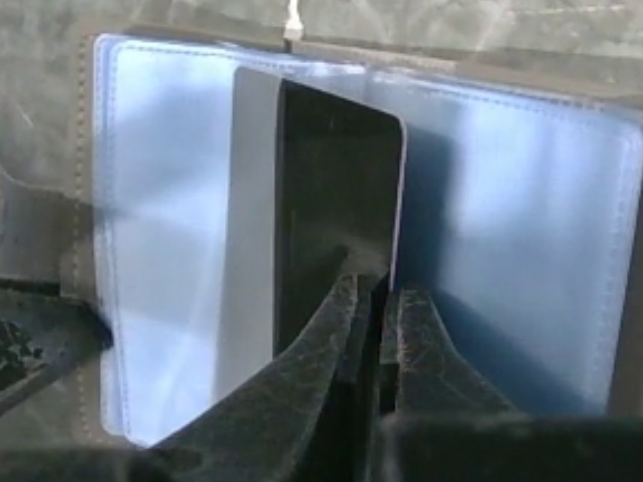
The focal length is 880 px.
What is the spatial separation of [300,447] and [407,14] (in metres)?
0.096

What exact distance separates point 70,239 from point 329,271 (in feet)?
0.248

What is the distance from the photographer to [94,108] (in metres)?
0.193

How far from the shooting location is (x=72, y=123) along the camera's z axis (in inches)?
9.42

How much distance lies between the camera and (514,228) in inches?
5.34

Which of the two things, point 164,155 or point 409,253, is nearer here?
point 409,253

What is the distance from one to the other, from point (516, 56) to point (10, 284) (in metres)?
0.128

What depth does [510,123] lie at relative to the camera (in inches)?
5.24

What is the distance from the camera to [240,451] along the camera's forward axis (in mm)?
81

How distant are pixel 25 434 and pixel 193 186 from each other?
14.3 cm

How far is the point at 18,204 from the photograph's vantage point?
0.196 metres

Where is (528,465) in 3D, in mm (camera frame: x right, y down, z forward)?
(8, 8, 33)

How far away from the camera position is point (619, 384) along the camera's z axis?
13.2 centimetres

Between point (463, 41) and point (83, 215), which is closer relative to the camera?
point (463, 41)

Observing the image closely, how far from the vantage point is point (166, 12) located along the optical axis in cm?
20.3

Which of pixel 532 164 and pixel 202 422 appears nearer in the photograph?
pixel 202 422

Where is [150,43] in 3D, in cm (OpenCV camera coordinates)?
(-3.4, -4.0, 17.9)
